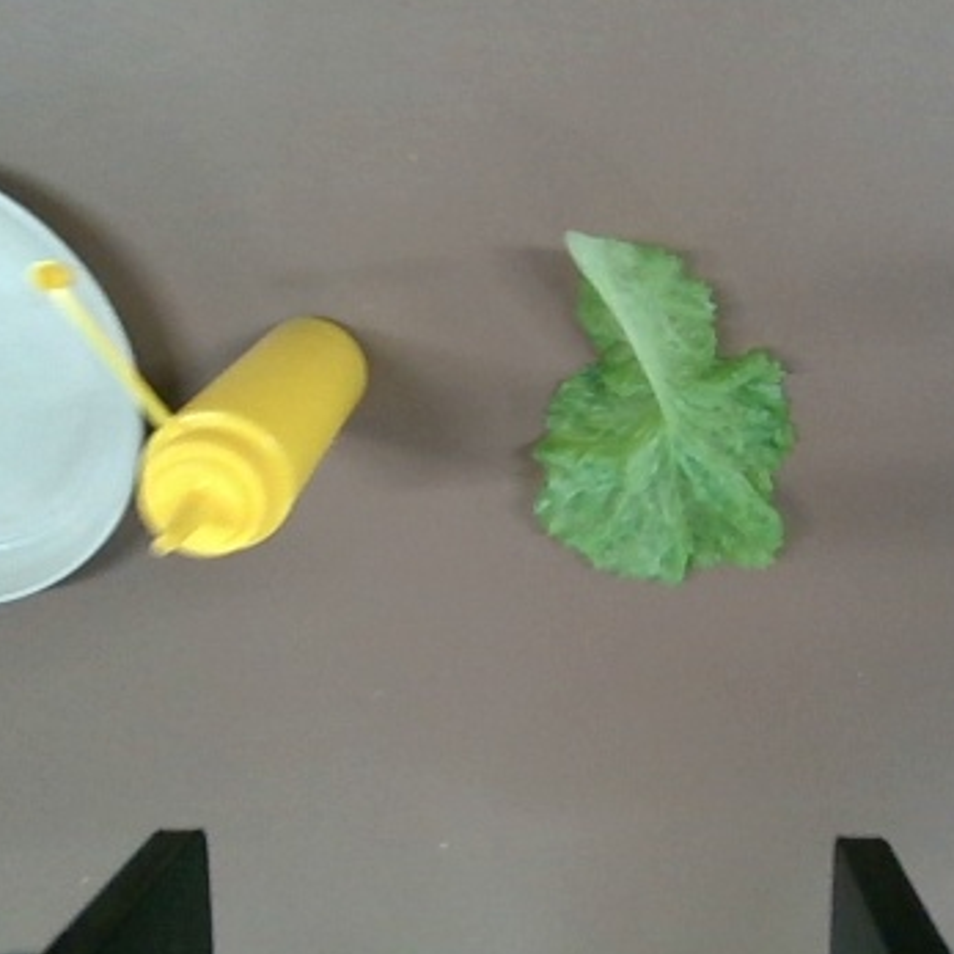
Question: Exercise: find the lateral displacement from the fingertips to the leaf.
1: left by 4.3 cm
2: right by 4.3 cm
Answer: 2

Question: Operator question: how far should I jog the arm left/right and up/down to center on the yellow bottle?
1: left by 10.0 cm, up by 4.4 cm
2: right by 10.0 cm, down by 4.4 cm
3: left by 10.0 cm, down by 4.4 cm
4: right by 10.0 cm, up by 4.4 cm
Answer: 1

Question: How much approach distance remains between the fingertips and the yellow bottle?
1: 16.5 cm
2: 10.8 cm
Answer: 1

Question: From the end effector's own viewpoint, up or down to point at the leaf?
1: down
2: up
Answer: 2

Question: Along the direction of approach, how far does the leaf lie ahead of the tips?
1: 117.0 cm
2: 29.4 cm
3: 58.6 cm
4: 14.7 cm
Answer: 2

